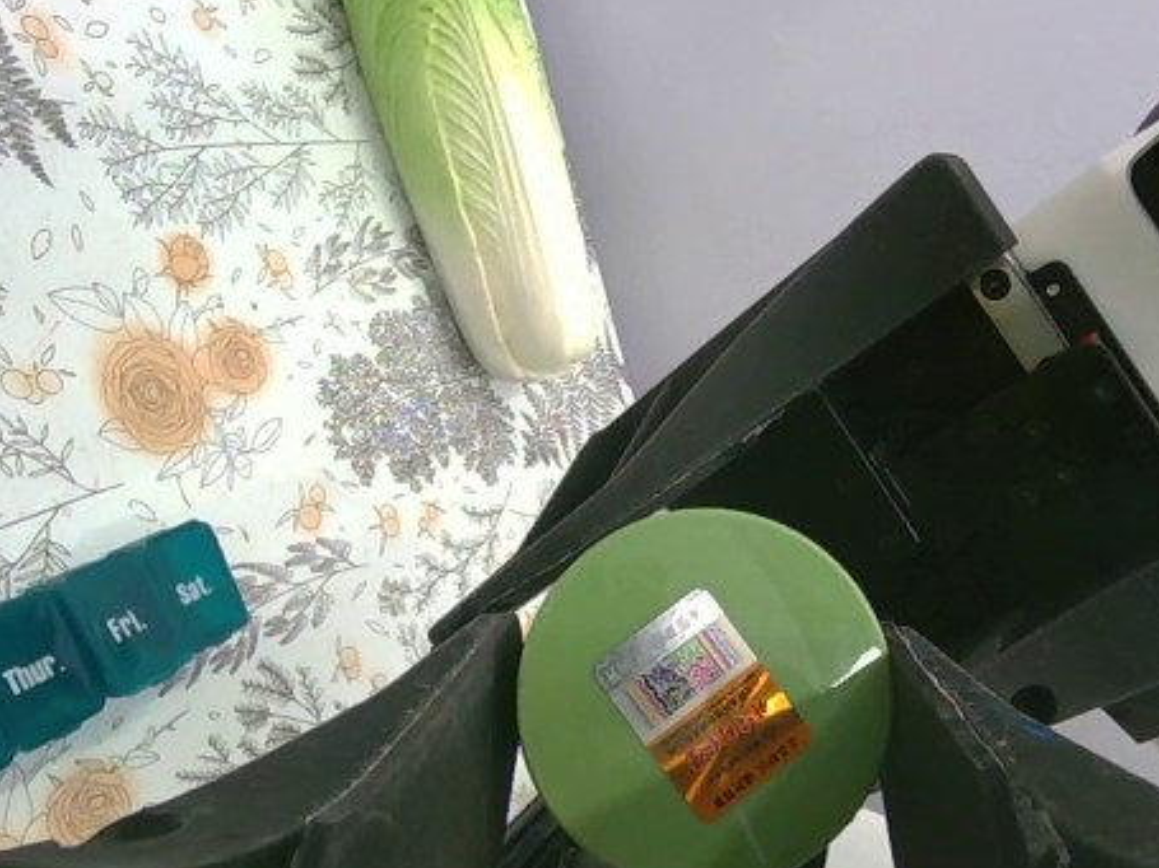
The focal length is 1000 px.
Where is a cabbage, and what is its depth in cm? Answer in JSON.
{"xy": [459, 138], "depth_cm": 46.1}
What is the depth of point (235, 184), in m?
0.40
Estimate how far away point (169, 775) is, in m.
0.33
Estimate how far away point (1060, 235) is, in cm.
18.8
